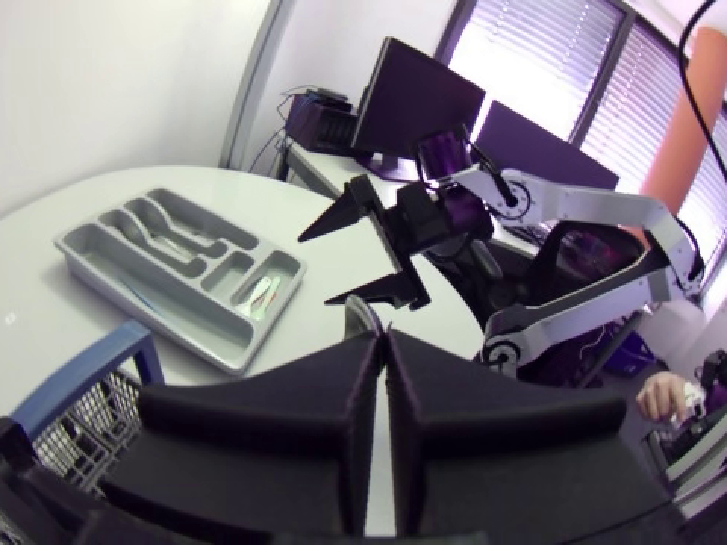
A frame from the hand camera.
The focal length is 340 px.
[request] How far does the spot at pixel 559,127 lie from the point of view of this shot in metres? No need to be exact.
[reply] 2.1
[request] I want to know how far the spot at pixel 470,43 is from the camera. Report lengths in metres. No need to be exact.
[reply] 1.9
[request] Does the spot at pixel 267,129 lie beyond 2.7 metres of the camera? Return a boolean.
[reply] false
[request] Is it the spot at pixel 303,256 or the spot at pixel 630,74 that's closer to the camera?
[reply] spot at pixel 303,256
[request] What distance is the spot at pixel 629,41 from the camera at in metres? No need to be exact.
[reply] 1.6
